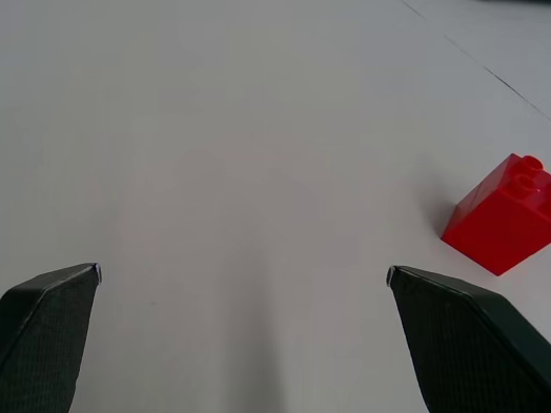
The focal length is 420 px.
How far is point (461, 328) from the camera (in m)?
0.07
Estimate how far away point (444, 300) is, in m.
0.08
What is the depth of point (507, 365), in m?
0.06
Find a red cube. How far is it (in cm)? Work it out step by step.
Position in the image: (510, 213)
Opposite edges: (479, 184), (541, 249)
Apparent size = sqrt((541 - 479)**2 + (249 - 184)**2) = 90 px
Physical size ~ 3.7 cm
Distance = focal length * physical size / apparent size = 420 * 3.7 / 90 = 17.3 cm
